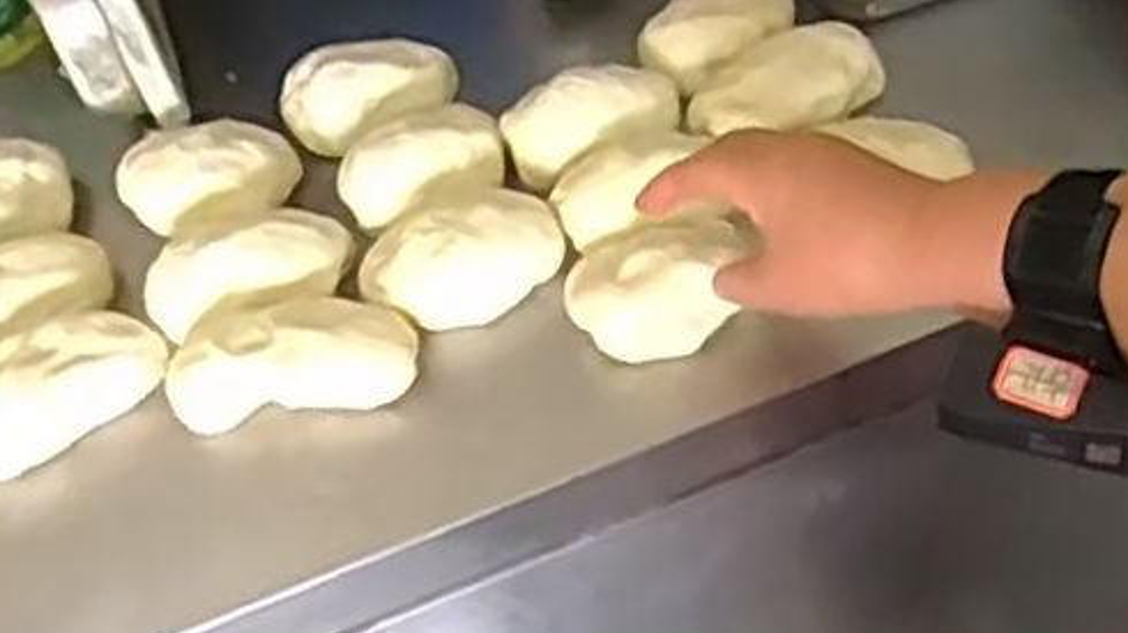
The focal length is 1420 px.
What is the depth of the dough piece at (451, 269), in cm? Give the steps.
Edge pixels: (369, 300), (551, 209)
Actual span ≈ 9.6 cm
Apparent span = √((551 - 369)² + (300 - 209)²) = 203 px
Depth = focal length · actual span / apparent span = 1420 · 9.6 / 203 = 67.2 cm
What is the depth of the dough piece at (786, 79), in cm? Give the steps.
Edge pixels: (687, 102), (885, 76)
Actual span ≈ 10.1 cm
Apparent span = √((885 - 687)² + (102 - 76)²) = 200 px
Depth = focal length · actual span / apparent span = 1420 · 10.1 / 200 = 71.7 cm
